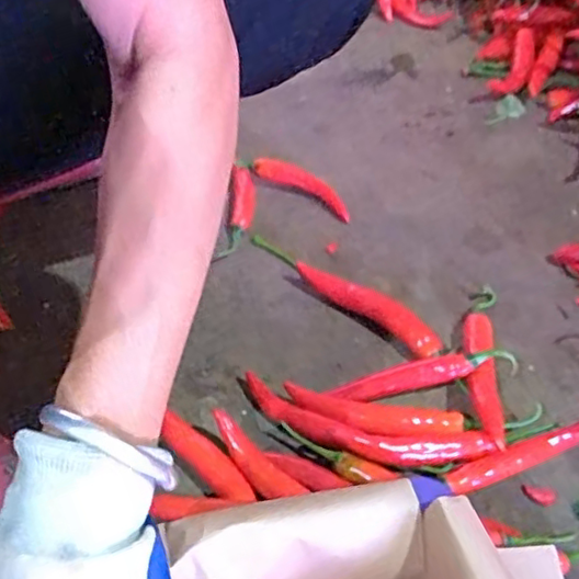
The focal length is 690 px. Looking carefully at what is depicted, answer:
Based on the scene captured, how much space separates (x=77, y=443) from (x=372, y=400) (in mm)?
271

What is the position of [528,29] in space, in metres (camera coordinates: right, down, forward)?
(0.267, -0.288, 0.815)

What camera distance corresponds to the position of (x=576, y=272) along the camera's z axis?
0.600m

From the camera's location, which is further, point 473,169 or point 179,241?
point 473,169

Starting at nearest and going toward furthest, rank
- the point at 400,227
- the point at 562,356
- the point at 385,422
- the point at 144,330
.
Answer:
the point at 144,330, the point at 385,422, the point at 562,356, the point at 400,227

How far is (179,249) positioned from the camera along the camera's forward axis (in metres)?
0.308

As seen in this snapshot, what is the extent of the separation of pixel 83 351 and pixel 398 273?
374 millimetres

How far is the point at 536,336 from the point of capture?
565mm

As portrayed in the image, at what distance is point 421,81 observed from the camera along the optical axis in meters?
0.797

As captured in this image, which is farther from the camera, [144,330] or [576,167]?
[576,167]

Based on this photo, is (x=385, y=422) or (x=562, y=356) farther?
(x=562, y=356)

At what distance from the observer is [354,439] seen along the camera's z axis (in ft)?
1.540

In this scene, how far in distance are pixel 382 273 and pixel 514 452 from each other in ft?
0.673

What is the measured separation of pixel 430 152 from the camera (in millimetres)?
722

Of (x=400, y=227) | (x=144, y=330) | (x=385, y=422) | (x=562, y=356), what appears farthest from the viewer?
(x=400, y=227)

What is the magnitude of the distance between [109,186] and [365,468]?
0.846 ft

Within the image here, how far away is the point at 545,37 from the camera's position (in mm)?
797

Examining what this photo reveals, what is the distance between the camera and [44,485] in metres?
0.263

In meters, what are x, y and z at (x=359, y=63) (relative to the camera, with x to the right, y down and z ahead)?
(0.078, -0.253, 0.816)

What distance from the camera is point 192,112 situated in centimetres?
31.7

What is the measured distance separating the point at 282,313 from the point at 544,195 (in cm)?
29.3

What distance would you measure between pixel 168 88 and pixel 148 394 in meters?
0.133

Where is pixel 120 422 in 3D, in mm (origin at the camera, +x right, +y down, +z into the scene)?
(-71, 56, 281)
